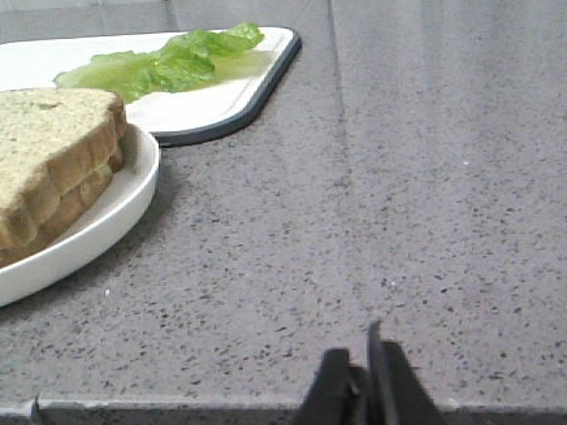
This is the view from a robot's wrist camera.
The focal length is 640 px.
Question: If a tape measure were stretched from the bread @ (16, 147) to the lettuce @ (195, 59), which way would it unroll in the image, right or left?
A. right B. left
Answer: A

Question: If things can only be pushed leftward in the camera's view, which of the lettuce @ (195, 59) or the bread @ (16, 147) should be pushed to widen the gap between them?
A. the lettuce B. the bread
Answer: B

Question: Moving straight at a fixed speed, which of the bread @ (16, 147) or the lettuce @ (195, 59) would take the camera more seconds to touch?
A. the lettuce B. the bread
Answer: A

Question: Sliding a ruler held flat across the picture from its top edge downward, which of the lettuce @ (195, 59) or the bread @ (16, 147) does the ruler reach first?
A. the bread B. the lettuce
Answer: B

